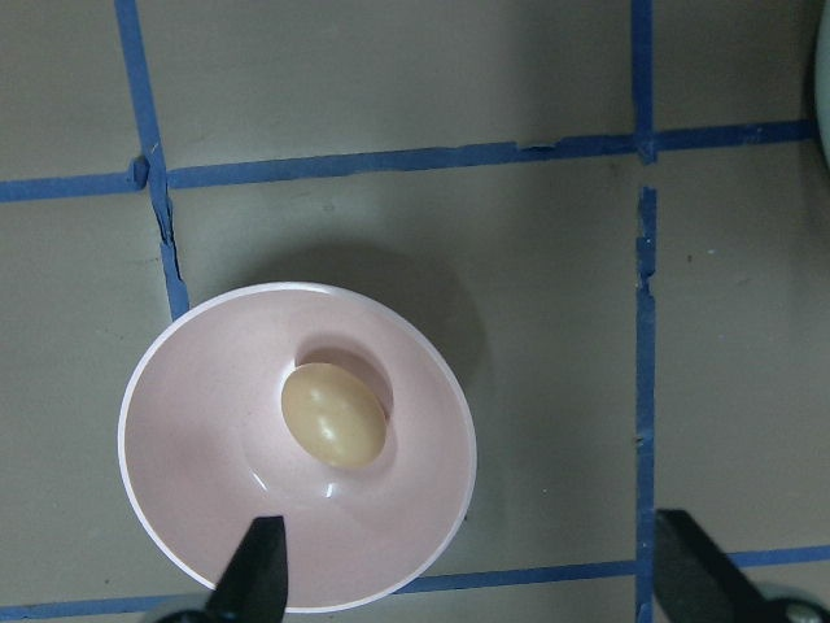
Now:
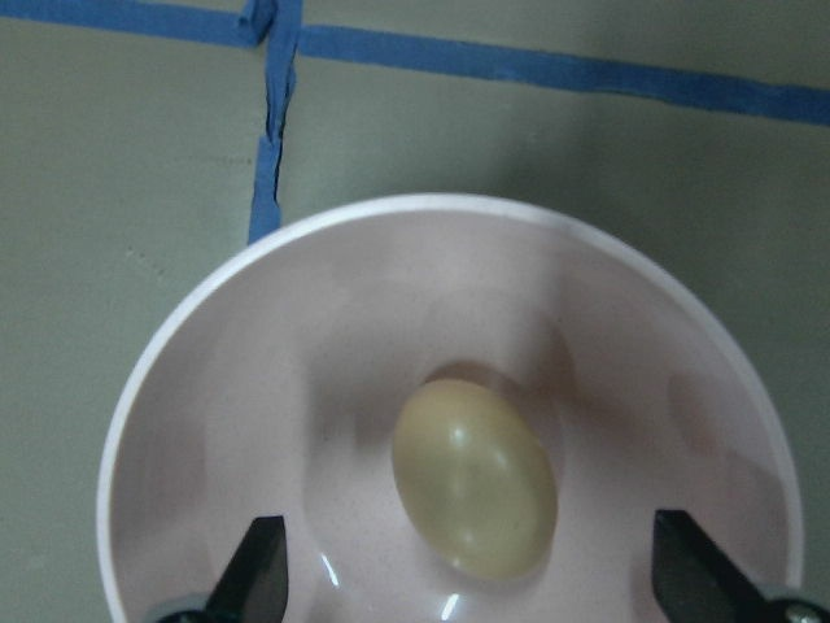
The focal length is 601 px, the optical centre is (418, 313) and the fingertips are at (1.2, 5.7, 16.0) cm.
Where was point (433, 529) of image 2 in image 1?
[315, 448]
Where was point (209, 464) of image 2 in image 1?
[179, 442]
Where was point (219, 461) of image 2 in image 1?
[185, 439]
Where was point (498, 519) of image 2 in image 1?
[351, 436]
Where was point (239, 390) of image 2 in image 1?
[185, 399]
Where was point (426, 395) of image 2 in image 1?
[293, 378]
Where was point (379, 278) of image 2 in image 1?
[251, 325]
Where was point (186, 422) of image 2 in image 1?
[159, 423]
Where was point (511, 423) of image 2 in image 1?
[346, 383]
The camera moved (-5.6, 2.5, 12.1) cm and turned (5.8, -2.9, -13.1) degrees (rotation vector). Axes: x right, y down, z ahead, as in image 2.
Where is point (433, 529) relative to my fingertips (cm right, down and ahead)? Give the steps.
Match in image 1: (315, 448)
Lens distortion: small
Corrected for the turn = (315, 448) rotated by (-5.8, 2.9, 13.1) degrees = (308, 487)
Shift in x = 308 - 433 = -125 px
Pixels from centre = 308 - 418 = -110 px
Depth = (focal length * move right - pixels from centre * move ahead) / shift = (601 * (-5.6) - (-110) * 12.1) / (-125) = (-3365.6 - (-1331)) / (-125) = -2034.6 / (-125) = 16.3 cm
Right of the camera = (x - centre x) * depth / focal length = (433 - 418) * 16.3 / 601 = 0.4 cm
Down from the camera = (y - centre y) * depth / focal length = (529 - 313) * 16.3 / 601 = 5.9 cm
Offset = (right, down, depth) - fingertips = (0.4, 5.9, 16.3) - (1.2, 5.7, 16.0) = (-0.8, 0.2, 0.3) cm
If I closed now, would that point be between the fingertips? yes
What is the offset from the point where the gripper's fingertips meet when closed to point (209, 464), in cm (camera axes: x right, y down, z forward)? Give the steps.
Match in image 1: (179, 442)
Lens distortion: small
Corrected for the turn = (179, 442) rotated by (-5.8, 2.9, 13.1) degrees = (179, 448)
Shift in x = 179 - 209 = -30 px
Pixels from centre = 179 - 418 = -239 px
Depth = (focal length * move right - pixels from centre * move ahead) / shift = (601 * (-5.6) - (-239) * 12.1) / (-30) = (-3365.6 - (-2891.9)) / (-30) = -473.7 / (-30) = 15.8 cm
Right of the camera = (x - centre x) * depth / focal length = (209 - 418) * 15.8 / 601 = -5.5 cm
Down from the camera = (y - centre y) * depth / focal length = (464 - 313) * 15.8 / 601 = 4.0 cm
Offset = (right, down, depth) - fingertips = (-5.5, 4.0, 15.8) - (1.2, 5.7, 16.0) = (-6.7, -1.7, -0.2) cm
If I closed now, would that point be between the fingertips? no
